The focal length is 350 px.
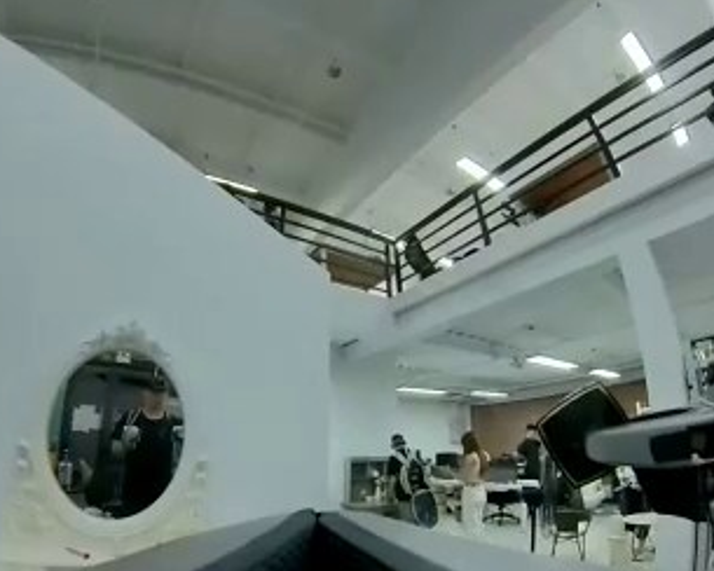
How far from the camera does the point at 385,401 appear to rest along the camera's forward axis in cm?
451.5

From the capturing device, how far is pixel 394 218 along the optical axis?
682.3 cm

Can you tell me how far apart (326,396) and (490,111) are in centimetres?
489.9

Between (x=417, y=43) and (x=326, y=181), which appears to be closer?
(x=417, y=43)

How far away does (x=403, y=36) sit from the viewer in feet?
13.226

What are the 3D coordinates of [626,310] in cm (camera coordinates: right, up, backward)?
(296.5, -17.8, -349.3)

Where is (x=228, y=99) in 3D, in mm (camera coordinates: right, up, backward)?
(-1816, 2821, -4832)

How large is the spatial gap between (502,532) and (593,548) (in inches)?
70.39

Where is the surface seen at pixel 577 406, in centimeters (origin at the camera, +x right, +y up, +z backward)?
(17.7, -8.9, -25.2)

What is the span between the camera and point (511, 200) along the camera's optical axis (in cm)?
341.8

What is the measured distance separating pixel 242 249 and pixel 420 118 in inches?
166.03

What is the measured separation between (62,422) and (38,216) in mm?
760

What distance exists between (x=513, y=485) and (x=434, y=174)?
17.736 ft

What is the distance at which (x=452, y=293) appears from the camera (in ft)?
11.804

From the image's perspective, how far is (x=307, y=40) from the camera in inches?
162.52

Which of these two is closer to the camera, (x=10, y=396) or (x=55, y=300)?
(x=10, y=396)

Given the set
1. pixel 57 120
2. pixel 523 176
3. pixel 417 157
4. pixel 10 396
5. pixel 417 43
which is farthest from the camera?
pixel 417 157

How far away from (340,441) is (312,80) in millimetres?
4803

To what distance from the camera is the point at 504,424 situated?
20.215 ft

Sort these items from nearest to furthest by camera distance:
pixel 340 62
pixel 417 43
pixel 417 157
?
pixel 417 43
pixel 340 62
pixel 417 157

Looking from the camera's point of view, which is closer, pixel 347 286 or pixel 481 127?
pixel 347 286

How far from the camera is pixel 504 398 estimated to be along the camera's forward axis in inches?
248.74

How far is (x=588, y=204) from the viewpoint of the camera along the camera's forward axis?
7.855 feet
